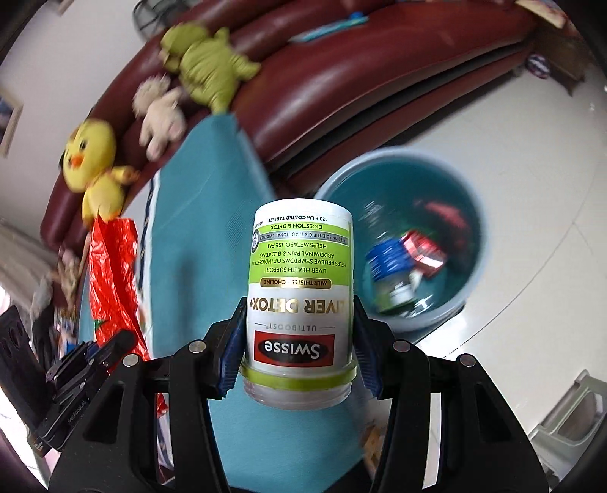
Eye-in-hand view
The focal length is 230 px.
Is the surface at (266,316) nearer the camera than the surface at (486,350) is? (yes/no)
yes
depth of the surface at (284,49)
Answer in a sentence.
It's 681 mm away.
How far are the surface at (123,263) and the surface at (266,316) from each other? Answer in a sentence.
It comes to 179 mm.
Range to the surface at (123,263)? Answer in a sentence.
It's 173 mm away.
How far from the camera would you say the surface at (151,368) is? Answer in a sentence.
It's about 64 mm away.
